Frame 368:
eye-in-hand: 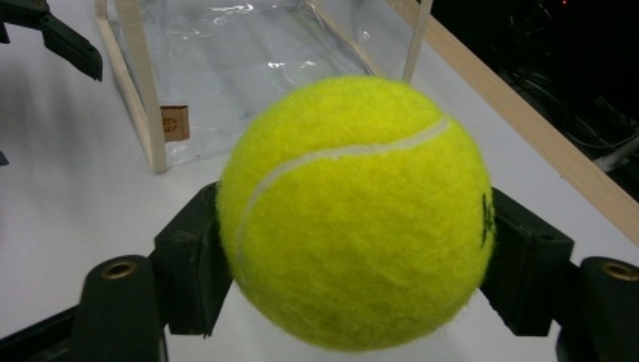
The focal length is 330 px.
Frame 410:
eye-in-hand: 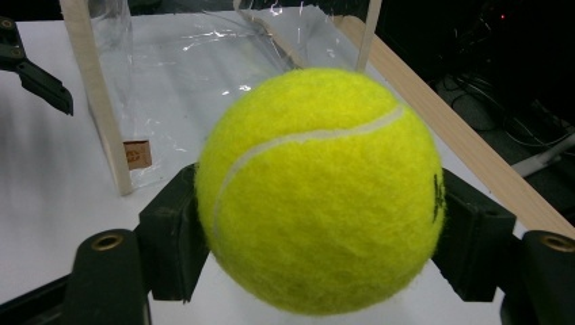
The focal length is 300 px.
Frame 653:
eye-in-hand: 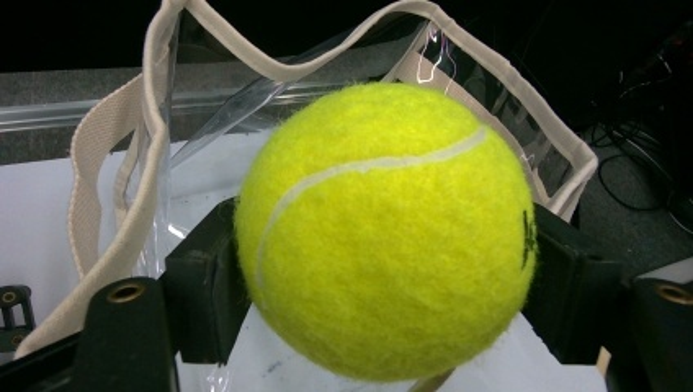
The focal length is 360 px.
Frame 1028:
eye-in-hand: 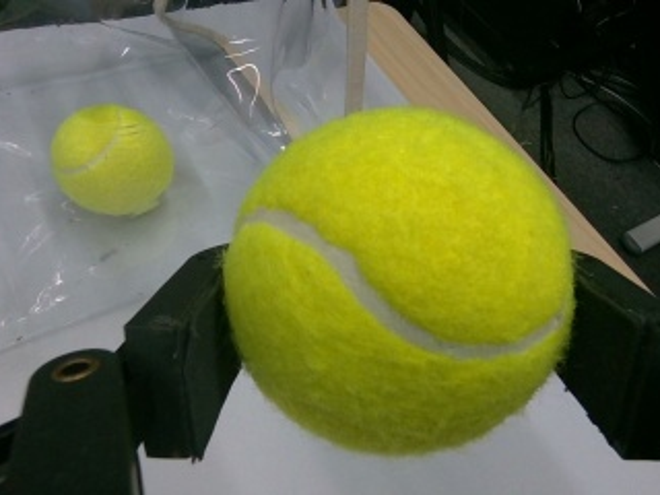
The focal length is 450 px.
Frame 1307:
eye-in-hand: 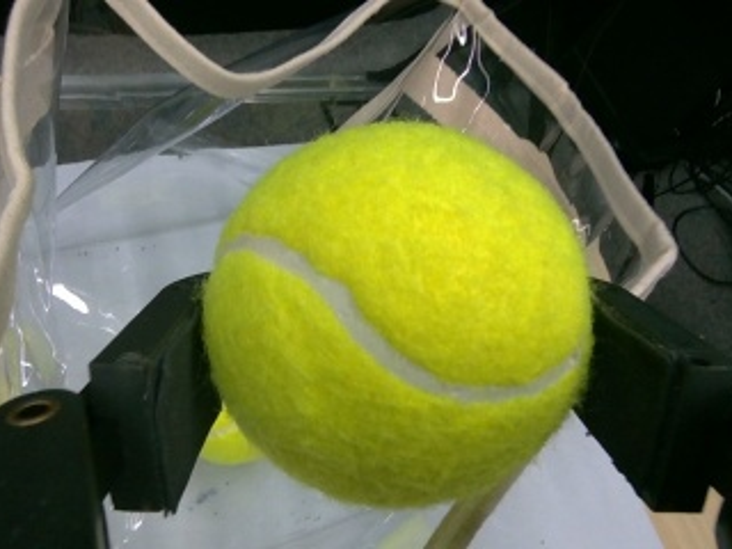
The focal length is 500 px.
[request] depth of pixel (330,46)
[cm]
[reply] 19.3
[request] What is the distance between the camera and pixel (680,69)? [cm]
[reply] 126.2
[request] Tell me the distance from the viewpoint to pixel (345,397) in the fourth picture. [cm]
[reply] 6.6
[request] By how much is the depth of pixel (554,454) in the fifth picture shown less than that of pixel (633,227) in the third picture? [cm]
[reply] 94.4
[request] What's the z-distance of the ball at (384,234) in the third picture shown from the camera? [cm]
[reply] 5.7
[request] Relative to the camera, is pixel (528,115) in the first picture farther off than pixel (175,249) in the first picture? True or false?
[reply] True.
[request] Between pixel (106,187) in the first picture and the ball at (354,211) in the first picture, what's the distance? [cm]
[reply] 23.7
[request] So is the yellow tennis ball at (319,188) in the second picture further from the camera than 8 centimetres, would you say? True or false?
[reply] False.
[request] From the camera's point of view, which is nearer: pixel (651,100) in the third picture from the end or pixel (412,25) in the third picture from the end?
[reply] pixel (412,25) in the third picture from the end
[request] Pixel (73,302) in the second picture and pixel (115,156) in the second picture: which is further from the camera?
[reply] pixel (115,156) in the second picture
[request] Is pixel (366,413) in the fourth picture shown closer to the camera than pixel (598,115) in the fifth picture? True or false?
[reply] True.
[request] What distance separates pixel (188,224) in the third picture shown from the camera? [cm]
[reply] 31.4
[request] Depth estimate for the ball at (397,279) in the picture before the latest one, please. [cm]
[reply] 6.1
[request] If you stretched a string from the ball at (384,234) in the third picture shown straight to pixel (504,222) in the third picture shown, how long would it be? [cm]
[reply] 2.2
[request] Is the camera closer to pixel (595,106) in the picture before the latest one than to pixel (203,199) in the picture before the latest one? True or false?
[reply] False.
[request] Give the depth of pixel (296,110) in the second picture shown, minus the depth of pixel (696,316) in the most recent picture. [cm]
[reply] -127.3
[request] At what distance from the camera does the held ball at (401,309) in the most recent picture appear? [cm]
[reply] 6.0
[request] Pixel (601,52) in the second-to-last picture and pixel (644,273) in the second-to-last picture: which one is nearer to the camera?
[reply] pixel (644,273) in the second-to-last picture
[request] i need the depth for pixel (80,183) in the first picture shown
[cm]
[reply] 23.1
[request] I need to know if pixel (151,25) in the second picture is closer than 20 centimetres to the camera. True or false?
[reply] False.
